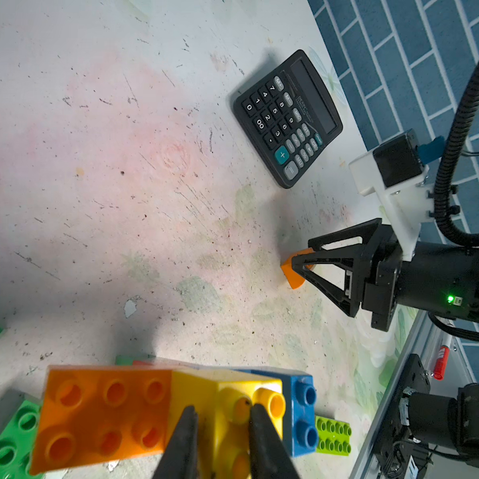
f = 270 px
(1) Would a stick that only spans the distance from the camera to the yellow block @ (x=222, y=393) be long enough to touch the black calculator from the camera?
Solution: no
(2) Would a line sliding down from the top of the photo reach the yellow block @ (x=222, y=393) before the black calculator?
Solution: no
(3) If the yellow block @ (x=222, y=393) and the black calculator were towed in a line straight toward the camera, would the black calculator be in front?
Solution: no
